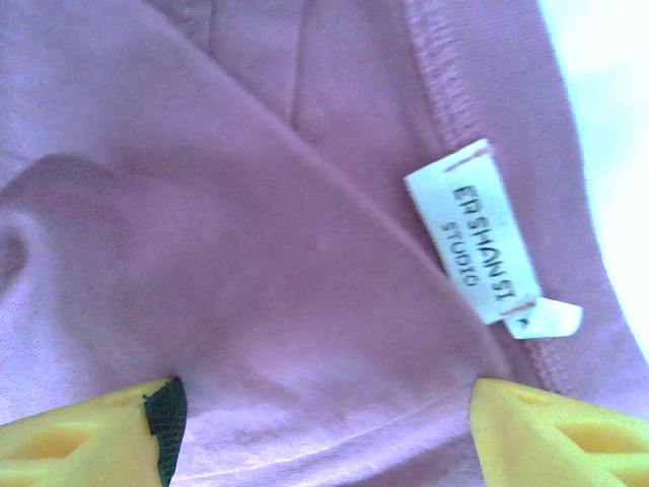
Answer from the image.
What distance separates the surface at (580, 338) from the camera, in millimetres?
The depth is 95 mm.
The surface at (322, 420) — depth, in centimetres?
It's 10.0 cm away.
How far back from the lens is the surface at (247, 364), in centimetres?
Somewhere near 9.7 cm.
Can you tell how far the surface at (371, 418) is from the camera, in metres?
Maybe 0.100 m.
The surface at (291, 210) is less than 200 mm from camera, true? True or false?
true
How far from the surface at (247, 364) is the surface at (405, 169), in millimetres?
Close to 59 mm.
